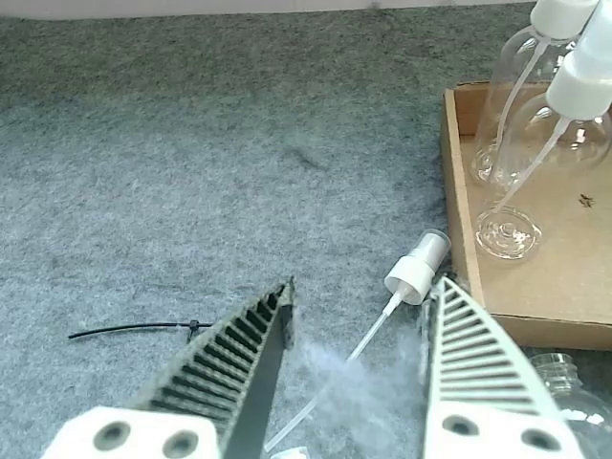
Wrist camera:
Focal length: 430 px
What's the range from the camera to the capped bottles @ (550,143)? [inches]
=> Approx. 7.0 in
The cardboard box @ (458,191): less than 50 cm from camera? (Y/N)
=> Y
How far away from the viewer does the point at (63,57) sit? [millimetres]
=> Approx. 418 mm
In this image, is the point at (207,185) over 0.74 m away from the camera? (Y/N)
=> N
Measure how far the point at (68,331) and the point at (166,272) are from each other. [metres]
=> Approx. 0.066 m
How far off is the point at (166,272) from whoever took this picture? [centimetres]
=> Approx. 27.4 cm
